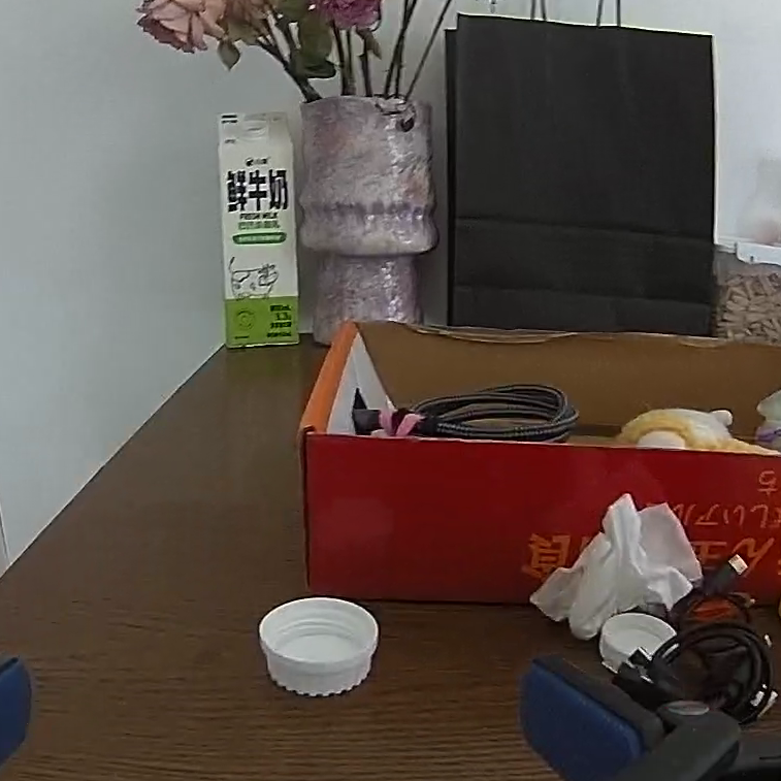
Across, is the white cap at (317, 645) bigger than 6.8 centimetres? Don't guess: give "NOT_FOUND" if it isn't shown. no
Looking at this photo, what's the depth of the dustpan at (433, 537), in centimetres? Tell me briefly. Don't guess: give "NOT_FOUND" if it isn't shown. NOT_FOUND
